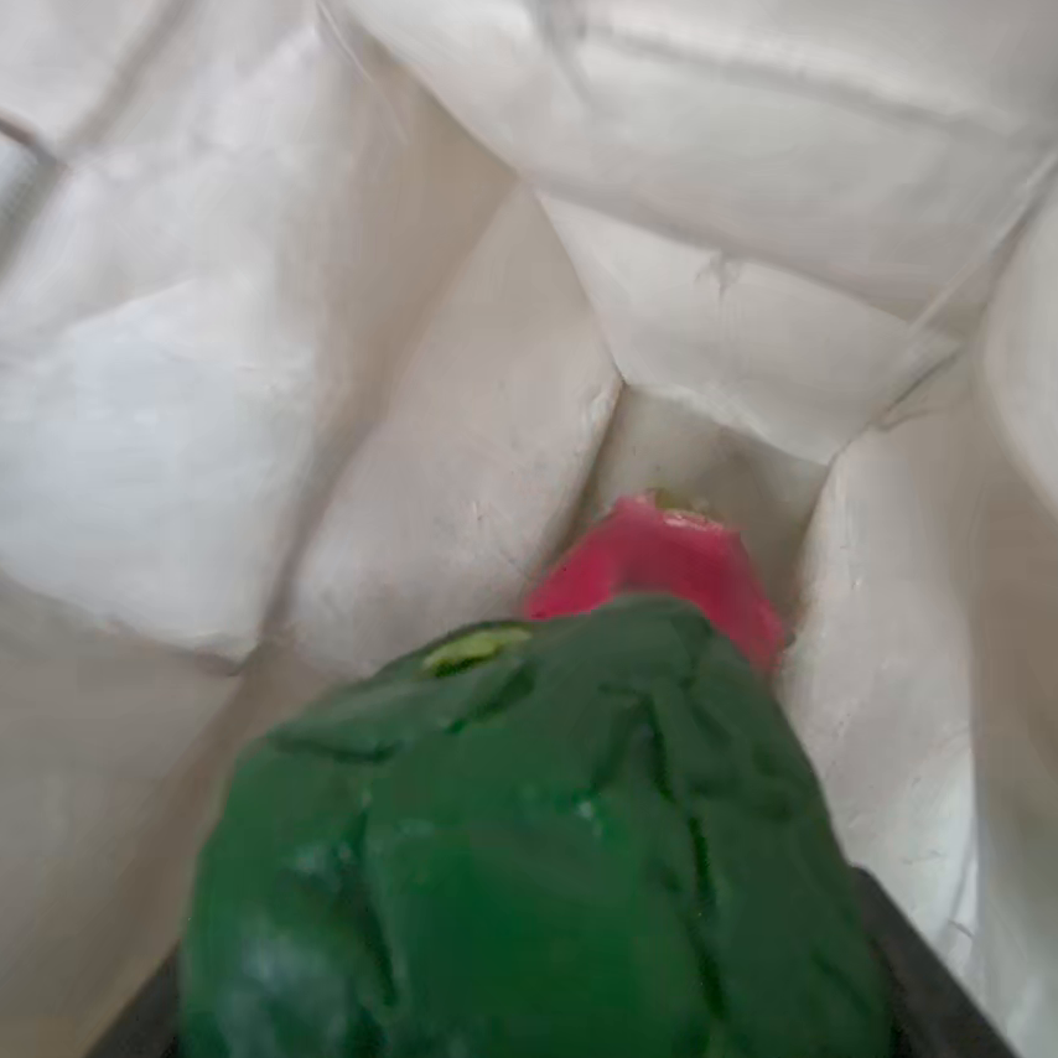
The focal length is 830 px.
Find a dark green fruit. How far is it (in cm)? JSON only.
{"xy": [535, 906], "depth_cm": 6.2}
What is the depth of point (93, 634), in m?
0.22
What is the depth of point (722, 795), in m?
0.07
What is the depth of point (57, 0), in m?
0.14
